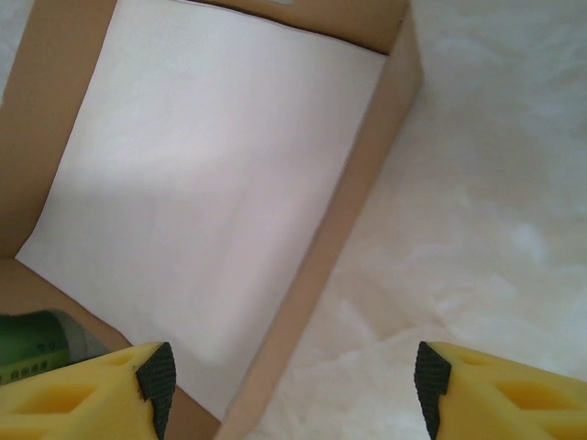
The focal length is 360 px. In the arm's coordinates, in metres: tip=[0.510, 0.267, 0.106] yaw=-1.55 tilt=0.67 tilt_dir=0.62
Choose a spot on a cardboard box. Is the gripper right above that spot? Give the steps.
Cardboard box: pixel (367, 182)
Going straight down, the gripper lands at: (371, 311)
Gap right in the image: about 0.004 m
Gap up in the image: about 0.060 m
Image right, in the arm's axes = (cos(yaw), sin(yaw)) = (cos(-1.55), sin(-1.55)) = (0.021, -1.000)
Image up, in the arm's axes = (-sin(yaw), cos(yaw)) = (1.000, 0.021)
Move = gap right * image right + gap up * image up = 0.004 * (0.021, -1.000) + 0.060 * (1.000, 0.021) = (0.060, -0.003) m
Target = tip + move = (0.510, 0.267) + (0.060, -0.003) = (0.570, 0.264) m
Distance to move = sqrt(0.060^2 + (-0.003)^2) = 0.060 m
Lined up (within 0.02 m)? 0.060 >= 0.02, so no
